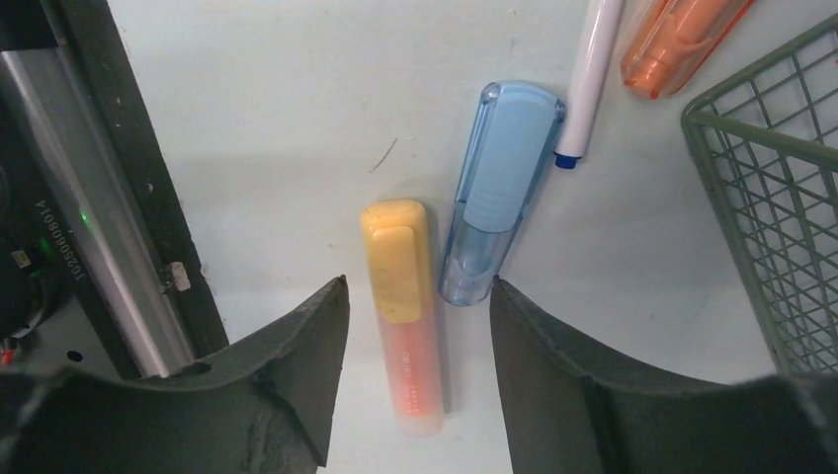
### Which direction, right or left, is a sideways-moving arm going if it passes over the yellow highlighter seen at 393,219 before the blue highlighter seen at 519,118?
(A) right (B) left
(A)

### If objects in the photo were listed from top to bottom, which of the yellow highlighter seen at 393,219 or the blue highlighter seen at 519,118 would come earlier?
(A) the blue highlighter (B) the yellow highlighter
(A)

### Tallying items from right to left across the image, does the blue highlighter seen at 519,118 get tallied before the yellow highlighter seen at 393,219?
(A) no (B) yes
(B)

